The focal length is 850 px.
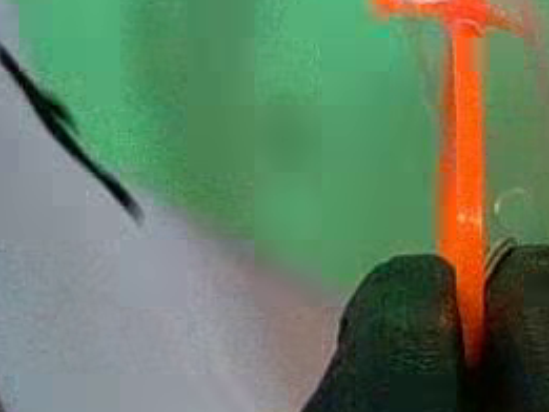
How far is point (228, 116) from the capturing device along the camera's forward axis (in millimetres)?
369

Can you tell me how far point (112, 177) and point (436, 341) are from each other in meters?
0.420

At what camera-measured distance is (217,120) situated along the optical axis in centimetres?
37.6

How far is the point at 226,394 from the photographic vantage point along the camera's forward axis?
0.531 metres

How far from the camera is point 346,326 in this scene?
0.081 m

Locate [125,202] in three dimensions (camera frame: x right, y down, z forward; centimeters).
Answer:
(-8.1, -0.2, 48.5)

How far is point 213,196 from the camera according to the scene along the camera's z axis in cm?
41.4

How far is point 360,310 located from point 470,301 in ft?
0.040

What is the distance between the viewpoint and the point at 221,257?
441 millimetres

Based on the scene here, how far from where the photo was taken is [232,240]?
423 mm

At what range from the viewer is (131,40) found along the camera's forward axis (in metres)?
0.393

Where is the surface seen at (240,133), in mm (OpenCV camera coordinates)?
(-14, -31, 369)

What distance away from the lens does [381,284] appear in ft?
0.273

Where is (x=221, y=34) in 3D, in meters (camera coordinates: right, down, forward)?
(-0.020, -0.068, 0.343)
